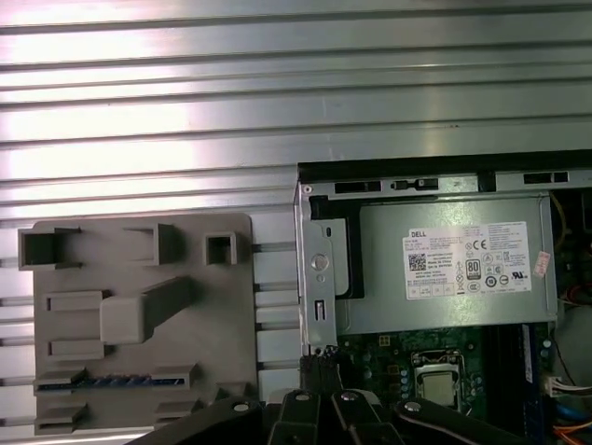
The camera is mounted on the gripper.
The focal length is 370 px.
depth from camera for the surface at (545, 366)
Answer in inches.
14.1 inches
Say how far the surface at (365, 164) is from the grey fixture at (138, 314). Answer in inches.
6.5 inches
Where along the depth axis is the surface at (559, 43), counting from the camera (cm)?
39.2 centimeters
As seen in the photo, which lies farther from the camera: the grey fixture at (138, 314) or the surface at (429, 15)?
the surface at (429, 15)
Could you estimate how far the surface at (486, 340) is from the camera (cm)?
36.0 centimeters
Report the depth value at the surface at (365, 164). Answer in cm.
21.2 centimeters
